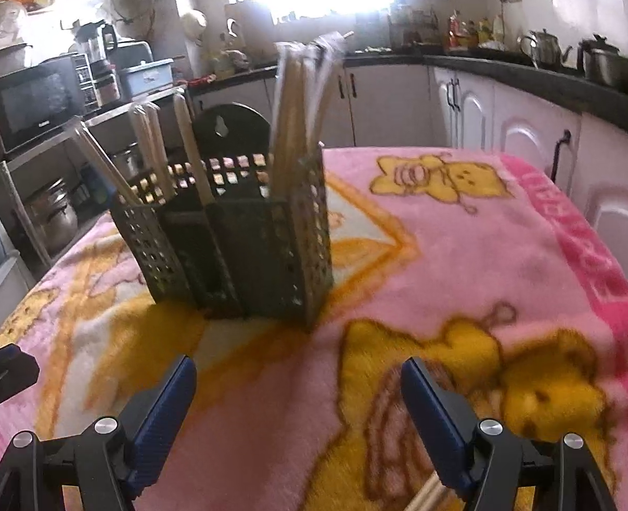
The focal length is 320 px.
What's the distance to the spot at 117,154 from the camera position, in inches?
Estimated at 45.2 inches.

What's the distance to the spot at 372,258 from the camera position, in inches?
Estimated at 11.8 inches.

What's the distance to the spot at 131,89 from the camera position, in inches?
Estimated at 44.7 inches.

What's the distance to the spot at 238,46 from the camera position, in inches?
Estimated at 64.4 inches.

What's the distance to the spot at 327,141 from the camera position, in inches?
Estimated at 63.6 inches.

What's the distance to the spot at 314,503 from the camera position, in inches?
Estimated at 5.2 inches.

